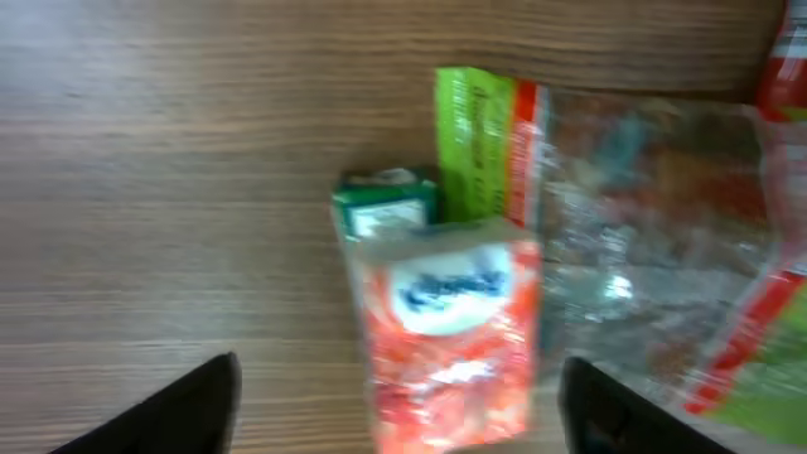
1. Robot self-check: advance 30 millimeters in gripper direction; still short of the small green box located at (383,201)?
Yes.
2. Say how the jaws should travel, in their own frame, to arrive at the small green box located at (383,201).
Left: 5 millimeters, up: 24 millimeters and forward: 50 millimeters.
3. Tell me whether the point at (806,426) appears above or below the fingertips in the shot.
Below.
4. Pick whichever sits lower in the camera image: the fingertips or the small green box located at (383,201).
The fingertips.
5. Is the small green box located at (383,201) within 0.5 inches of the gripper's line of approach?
No.
